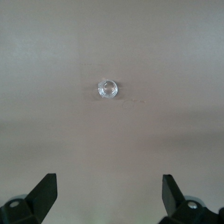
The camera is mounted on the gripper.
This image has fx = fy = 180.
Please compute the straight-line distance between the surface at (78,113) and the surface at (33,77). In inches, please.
6.4 in
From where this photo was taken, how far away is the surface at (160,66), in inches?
19.9 in
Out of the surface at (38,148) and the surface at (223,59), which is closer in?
the surface at (223,59)
